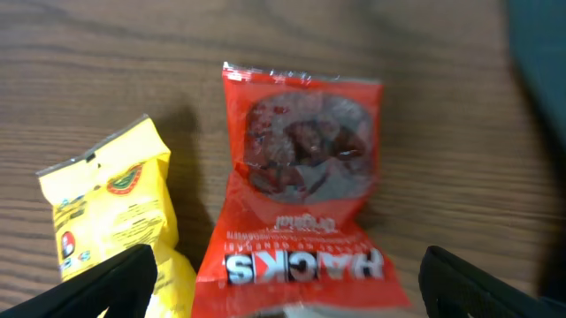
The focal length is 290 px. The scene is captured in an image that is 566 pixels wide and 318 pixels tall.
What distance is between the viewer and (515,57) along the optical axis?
206 millimetres

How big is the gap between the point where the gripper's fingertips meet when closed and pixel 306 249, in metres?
0.065

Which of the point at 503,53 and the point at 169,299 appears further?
the point at 503,53

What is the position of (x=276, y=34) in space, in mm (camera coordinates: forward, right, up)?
(230, -7, 101)

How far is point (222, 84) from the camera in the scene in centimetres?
22.7

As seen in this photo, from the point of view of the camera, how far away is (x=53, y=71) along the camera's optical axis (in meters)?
0.244

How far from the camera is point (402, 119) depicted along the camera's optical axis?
208mm

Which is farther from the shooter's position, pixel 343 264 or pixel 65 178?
pixel 65 178

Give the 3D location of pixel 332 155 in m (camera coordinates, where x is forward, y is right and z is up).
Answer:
(0.178, 0.029, 0.003)

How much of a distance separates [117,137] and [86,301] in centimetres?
14.7

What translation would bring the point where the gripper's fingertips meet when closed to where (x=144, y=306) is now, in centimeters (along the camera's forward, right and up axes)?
(-0.5, -4.4, -1.3)

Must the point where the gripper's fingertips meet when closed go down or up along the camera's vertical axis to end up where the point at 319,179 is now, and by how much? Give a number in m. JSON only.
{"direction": "up", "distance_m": 0.022}

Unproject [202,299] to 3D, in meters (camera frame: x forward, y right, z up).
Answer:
(0.154, -0.045, -0.075)

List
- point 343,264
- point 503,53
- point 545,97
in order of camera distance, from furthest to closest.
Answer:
point 503,53 > point 545,97 > point 343,264

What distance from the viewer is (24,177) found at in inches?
9.00

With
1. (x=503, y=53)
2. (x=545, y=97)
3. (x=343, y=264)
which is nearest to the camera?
(x=343, y=264)

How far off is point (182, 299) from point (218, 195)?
0.238 feet

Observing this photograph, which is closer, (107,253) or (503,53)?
(107,253)

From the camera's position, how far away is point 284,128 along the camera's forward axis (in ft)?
0.597

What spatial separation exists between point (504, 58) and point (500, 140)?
0.062 metres

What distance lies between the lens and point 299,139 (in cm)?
18.0

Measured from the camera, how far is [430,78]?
0.211 meters

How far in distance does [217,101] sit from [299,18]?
0.094 m

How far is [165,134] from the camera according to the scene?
0.732 feet

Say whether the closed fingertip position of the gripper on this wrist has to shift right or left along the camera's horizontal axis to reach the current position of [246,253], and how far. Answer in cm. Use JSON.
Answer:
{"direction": "left", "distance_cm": 2.1}

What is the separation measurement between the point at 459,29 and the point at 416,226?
0.501 feet

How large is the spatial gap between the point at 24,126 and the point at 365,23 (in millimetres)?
292
